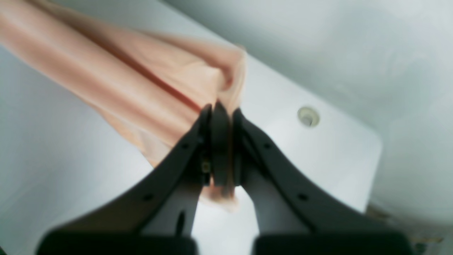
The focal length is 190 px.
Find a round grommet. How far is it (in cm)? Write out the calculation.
Location: (308, 116)
Edges: (300, 108), (317, 124)
Size in pixels = √((317 - 300)² + (124 - 108)²) = 23 px
Physical size ≈ 6.6 cm
Distance = focal length · physical size / size in pixels = 190 · 6.6 / 23 = 54.5 cm
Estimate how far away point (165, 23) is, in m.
0.552
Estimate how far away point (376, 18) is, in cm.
35.7
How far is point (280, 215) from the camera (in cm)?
6.2
